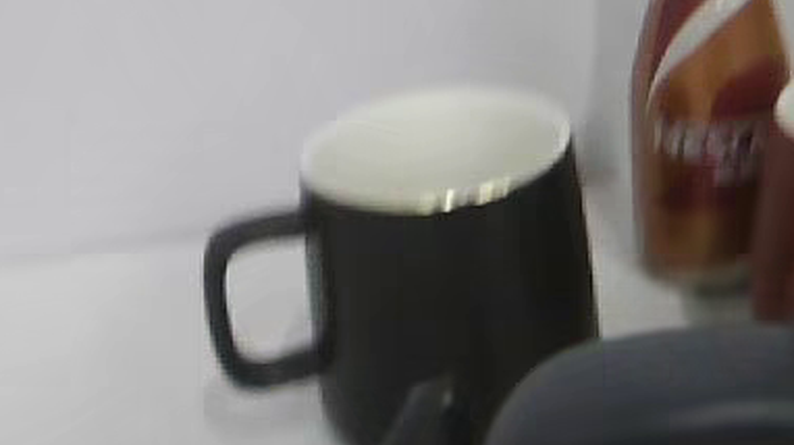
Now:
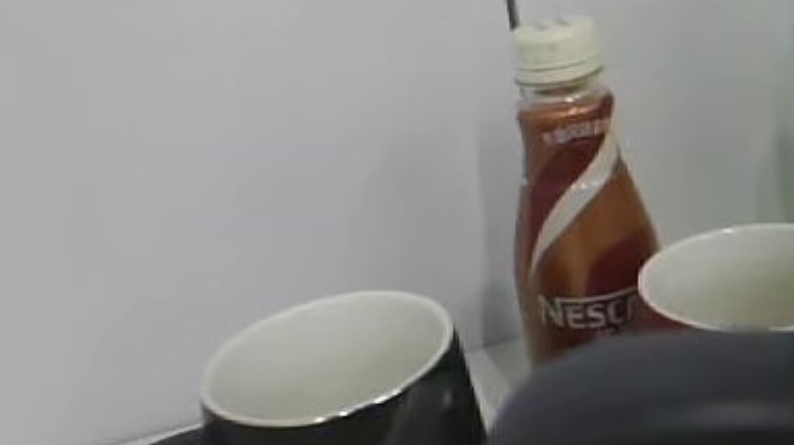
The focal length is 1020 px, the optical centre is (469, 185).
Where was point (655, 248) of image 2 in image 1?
[790, 79]
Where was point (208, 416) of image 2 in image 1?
[306, 192]
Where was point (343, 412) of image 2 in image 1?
[447, 208]
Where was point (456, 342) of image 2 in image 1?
[571, 146]
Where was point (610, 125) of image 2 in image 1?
out of view
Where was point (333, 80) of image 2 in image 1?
out of view
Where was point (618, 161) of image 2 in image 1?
out of view
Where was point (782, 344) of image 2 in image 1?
on the gripper
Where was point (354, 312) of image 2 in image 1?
[460, 111]
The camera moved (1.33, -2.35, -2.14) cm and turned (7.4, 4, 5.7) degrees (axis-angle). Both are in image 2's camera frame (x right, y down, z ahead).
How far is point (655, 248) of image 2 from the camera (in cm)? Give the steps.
In image 1: (790, 79)
Lens distortion: small
With the camera's turn undone = (790, 79) rotated by (-7.4, -4, -5.7) degrees = (706, 185)
Disparity in y = 185 - 248 = -63 px
Pixels from centre = 185 - 185 = 0 px
Depth = (focal length × move down - pixels from centre × move ahead) / disparity = (1020 × (-2.35) - 0 × (-2.14)) / (-63) = (-2397 - 0) / (-63) = -2397 / (-63) = 38.0 cm
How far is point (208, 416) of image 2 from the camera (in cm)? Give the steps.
In image 1: (306, 192)
Lens distortion: small
With the camera's turn undone = (306, 192) rotated by (-7.4, -4, -5.7) degrees = (238, 346)
Disparity in y = 346 - 416 = -70 px
Pixels from centre = 346 - 185 = 161 px
Depth = (focal length × move down - pixels from centre × move ahead) / disparity = (1020 × (-2.35) - 161 × (-2.14)) / (-70) = (-2397 - (-344.54)) / (-70) = -2052.46 / (-70) = 29.3 cm
